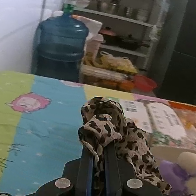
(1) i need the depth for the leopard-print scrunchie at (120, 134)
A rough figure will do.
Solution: Approximately 13 cm.
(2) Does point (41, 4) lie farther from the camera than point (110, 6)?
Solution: no
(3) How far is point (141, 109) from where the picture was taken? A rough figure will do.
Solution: It's about 31 cm away.
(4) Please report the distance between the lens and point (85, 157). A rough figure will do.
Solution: Close to 10 cm.
